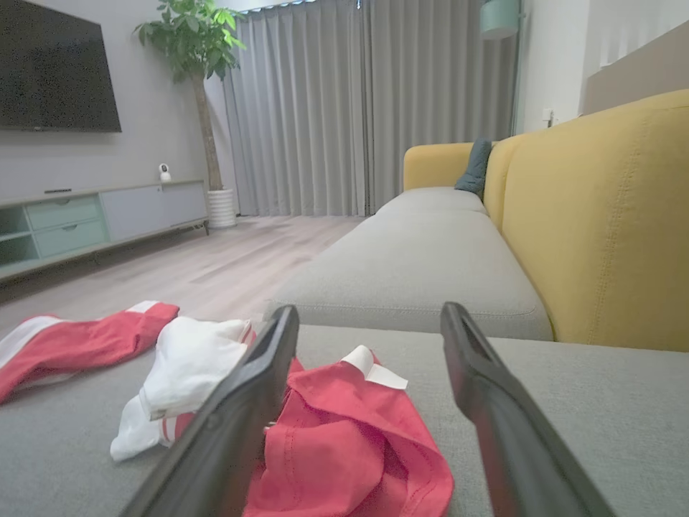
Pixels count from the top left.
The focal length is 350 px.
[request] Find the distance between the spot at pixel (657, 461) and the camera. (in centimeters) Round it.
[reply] About 22 cm.
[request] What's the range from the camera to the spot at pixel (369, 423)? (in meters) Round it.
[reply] 0.22 m.
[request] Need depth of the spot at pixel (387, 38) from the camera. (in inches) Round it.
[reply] 137 in.
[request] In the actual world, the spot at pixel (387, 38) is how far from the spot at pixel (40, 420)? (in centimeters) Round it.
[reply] My estimate is 392 cm.
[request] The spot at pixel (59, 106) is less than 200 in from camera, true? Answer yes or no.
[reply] yes
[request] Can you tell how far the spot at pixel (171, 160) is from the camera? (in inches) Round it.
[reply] Its depth is about 132 in.
